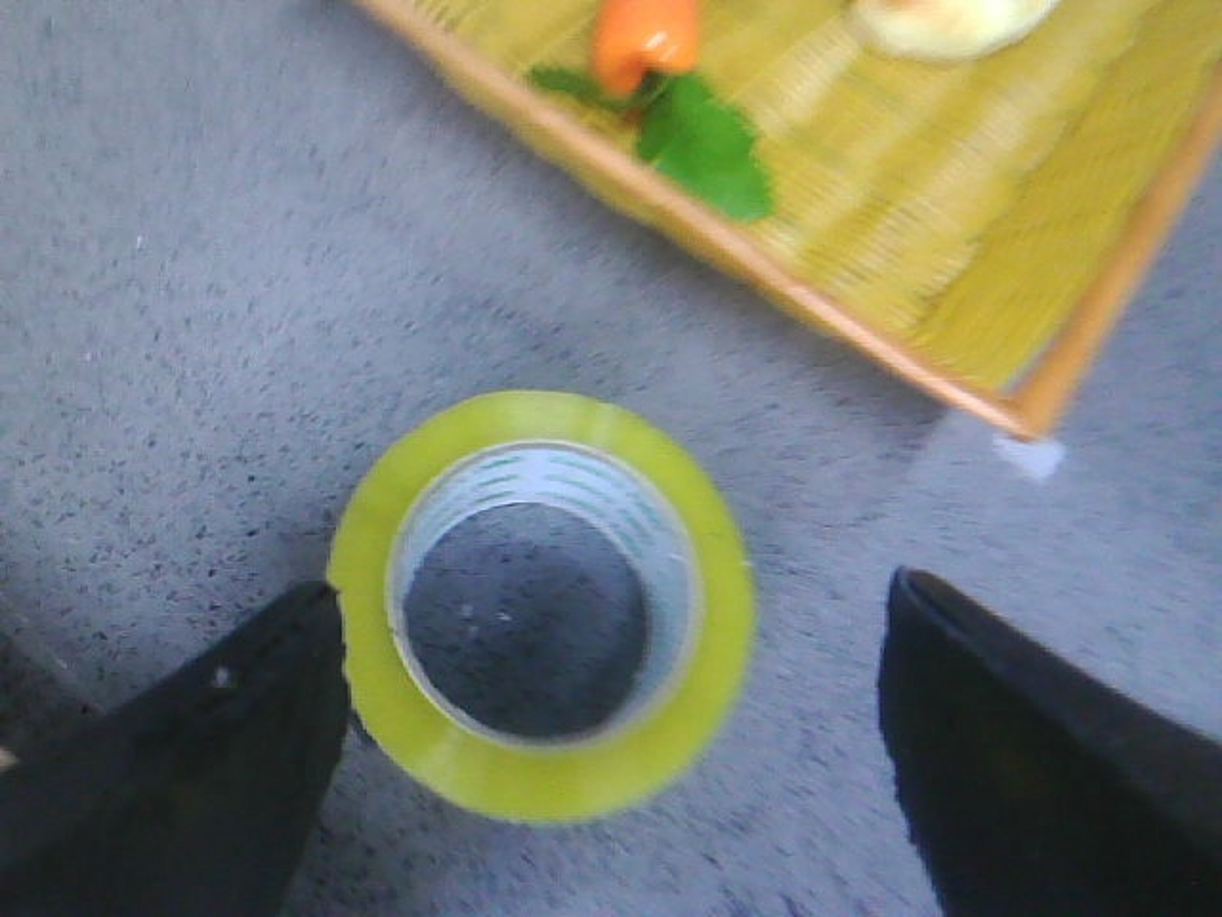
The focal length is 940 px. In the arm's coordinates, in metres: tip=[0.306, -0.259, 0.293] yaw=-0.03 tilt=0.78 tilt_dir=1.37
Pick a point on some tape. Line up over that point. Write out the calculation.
Tape: pixel (569, 453)
Where the gripper would land: (502, 757)
Gap right in the picture ≈ 0.015 m
Gap up in the picture ≈ 0.082 m
Picture right, in the arm's axes = (cos(yaw), sin(yaw)) = (cos(-0.03), sin(-0.03)) = (1.000, -0.030)
Picture up, in the arm's axes = (-sin(yaw), cos(yaw)) = (0.030, 1.000)
Move = gap right · picture right + gap up · picture up = 0.015 · (1.000, -0.030) + 0.082 · (0.030, 1.000) = (0.017, 0.082) m
Target = tip + move = (0.306, -0.259) + (0.017, 0.082) = (0.323, -0.177) m
Distance to move = √(0.017² + 0.082²) = 0.084 m
Lined up before moving (within 0.02 m)? 0.084 ≥ 0.02, so no
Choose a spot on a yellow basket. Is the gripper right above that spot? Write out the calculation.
Yellow basket: pixel (969, 224)
Where the gripper would land: (502, 757)
Gap right in the picture ≈ 0.176 m
Gap up in the picture ≈ 0.209 m
Picture right, in the arm's axes = (cos(yaw), sin(yaw)) = (cos(-0.03), sin(-0.03)) = (1.000, -0.030)
Picture up, in the arm's axes = (-sin(yaw), cos(yaw)) = (0.030, 1.000)
Move = gap right · picture right + gap up · picture up = 0.176 · (1.000, -0.030) + 0.209 · (0.030, 1.000) = (0.182, 0.204) m
Target = tip + move = (0.306, -0.259) + (0.182, 0.204) = (0.488, -0.055) m
Distance to move = √(0.182² + 0.204²) = 0.273 m
Lined up (within 0.02 m)? 0.273 ≥ 0.02, so no
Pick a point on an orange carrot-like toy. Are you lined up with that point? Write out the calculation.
Orange carrot-like toy: pixel (642, 37)
Where the gripper would land: (502, 757)
Gap right in the picture ≈ 0.036 m
Gap up in the picture ≈ 0.252 m
Picture right, in the arm's axes = (cos(yaw), sin(yaw)) = (cos(-0.03), sin(-0.03)) = (1.000, -0.030)
Picture up, in the arm's axes = (-sin(yaw), cos(yaw)) = (0.030, 1.000)
Move = gap right · picture right + gap up · picture up = 0.036 · (1.000, -0.030) + 0.252 · (0.030, 1.000) = (0.044, 0.251) m
Target = tip + move = (0.306, -0.259) + (0.044, 0.251) = (0.350, -0.008) m
Distance to move = √(0.044² + 0.251²) = 0.255 m
Lined up (within 0.02 m)? 0.255 ≥ 0.02, so no
